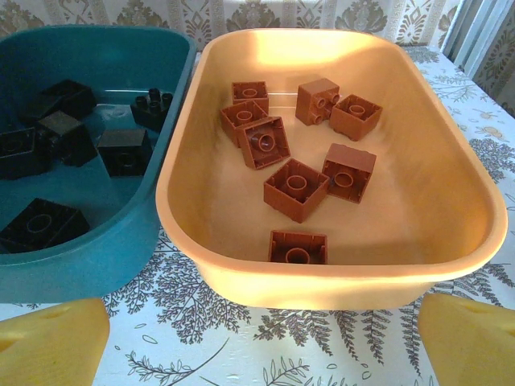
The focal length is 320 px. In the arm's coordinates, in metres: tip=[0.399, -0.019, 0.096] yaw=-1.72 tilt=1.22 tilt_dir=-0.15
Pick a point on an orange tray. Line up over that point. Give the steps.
Orange tray: at (322, 277)
Spot straight below the gripper: (263, 384)
Offset right in the picture ≈ 0.022 m
Offset up in the picture ≈ 0.018 m
Picture right, in the arm's axes = (cos(yaw), sin(yaw)) = (cos(-1.72), sin(-1.72)) = (-0.149, -0.989)
Picture up, in the arm's axes = (-sin(yaw), cos(yaw)) = (0.989, -0.149)
Move = offset right · picture right + offset up · picture up = 0.022 · (-0.149, -0.989) + 0.018 · (0.989, -0.149) = (0.015, -0.024) m
Goal = tip + move = (0.399, -0.019) + (0.015, -0.024) = (0.414, -0.043) m
Length of the move = √(0.015² + (-0.024)²) = 0.028 m
Lined up before the move (within 0.02 m)? 0.028 ≥ 0.02, so no
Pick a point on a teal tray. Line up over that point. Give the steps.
Teal tray: at (97, 257)
Spot straight below the gripper: (263, 384)
Offset right in the picture ≈ -0.075 m
Offset up in the picture ≈ 0.039 m
Picture right, in the arm's axes = (cos(yaw), sin(yaw)) = (cos(-1.72), sin(-1.72)) = (-0.149, -0.989)
Picture up, in the arm's axes = (-sin(yaw), cos(yaw)) = (0.989, -0.149)
Move = offset right · picture right + offset up · picture up = -0.075 · (-0.149, -0.989) + 0.039 · (0.989, -0.149) = (0.050, 0.068) m
Goal = tip + move = (0.399, -0.019) + (0.050, 0.068) = (0.449, 0.049) m
Length of the move = √(0.050² + 0.068²) = 0.084 m
Lined up before the move (within 0.02 m)? 0.084 ≥ 0.02, so no
